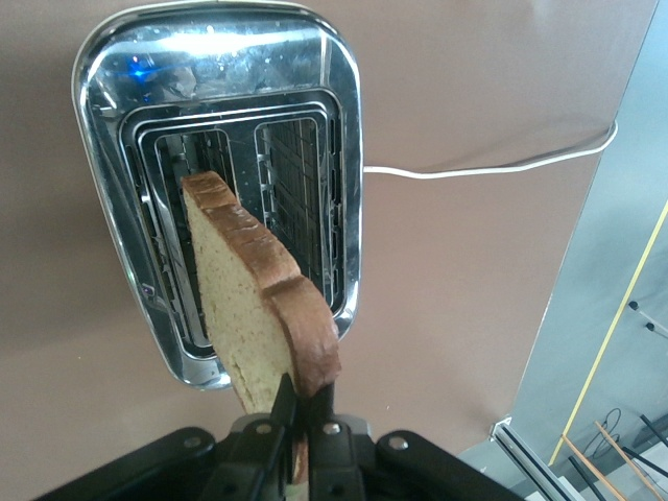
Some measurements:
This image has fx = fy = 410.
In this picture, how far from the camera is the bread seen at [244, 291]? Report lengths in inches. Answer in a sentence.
The bread seen at [244, 291] appears at a camera distance of 6.6 in.
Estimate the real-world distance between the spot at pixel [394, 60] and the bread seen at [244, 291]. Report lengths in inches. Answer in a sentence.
The distance of the spot at pixel [394, 60] from the bread seen at [244, 291] is about 14.0 in.
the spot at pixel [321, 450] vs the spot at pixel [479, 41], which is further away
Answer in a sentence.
Given the spot at pixel [321, 450] and the spot at pixel [479, 41], the farther one from the lens is the spot at pixel [479, 41].
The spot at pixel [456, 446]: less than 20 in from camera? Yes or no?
No.
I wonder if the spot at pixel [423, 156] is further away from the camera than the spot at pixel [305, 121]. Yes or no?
Yes.
